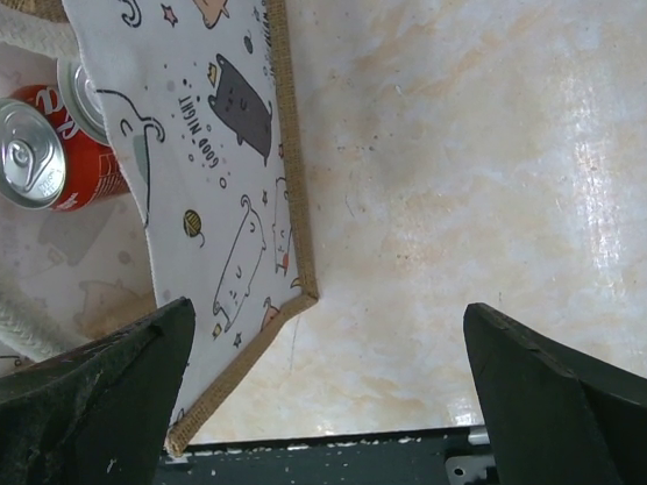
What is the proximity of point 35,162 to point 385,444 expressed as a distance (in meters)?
0.307

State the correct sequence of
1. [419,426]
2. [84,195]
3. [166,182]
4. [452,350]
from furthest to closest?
[419,426] > [452,350] > [84,195] > [166,182]

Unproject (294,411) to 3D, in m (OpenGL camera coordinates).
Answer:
(-0.024, -0.140, -0.378)

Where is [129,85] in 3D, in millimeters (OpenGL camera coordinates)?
(-71, 57, -168)

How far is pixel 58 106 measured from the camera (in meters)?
0.219

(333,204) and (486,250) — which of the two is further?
(333,204)

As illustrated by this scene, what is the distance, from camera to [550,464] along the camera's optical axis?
0.089 meters

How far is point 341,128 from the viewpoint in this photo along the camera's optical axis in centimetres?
29.4

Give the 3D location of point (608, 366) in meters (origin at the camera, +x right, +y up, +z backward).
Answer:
(0.058, -0.025, -0.089)

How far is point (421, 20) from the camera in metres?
0.261

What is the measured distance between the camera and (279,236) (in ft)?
0.944

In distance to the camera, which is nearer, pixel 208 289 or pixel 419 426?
pixel 208 289

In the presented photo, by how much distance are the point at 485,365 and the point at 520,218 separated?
178mm

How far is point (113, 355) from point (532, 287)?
0.864 ft

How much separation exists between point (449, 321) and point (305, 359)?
0.118m

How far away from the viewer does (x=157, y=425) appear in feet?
0.389

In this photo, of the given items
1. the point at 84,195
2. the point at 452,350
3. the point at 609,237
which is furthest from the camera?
the point at 452,350

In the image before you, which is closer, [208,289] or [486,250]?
[208,289]

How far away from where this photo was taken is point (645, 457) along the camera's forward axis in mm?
62

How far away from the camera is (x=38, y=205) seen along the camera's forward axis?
0.775 ft

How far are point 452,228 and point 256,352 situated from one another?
0.475 ft

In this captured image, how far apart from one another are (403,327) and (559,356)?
23.4 cm

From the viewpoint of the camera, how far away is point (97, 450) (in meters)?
0.089
